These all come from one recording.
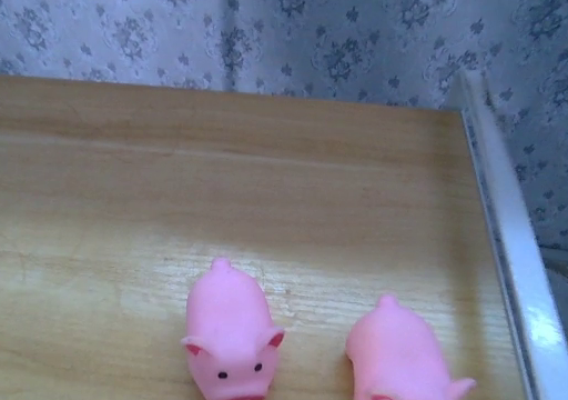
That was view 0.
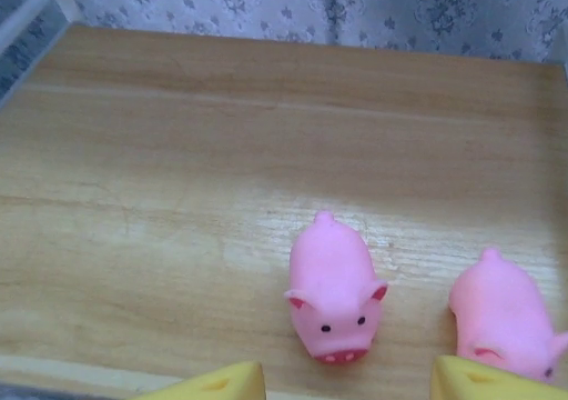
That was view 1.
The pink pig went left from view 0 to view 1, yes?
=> No.
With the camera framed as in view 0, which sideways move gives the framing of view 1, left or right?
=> Left.
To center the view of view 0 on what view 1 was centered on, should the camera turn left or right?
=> Left.
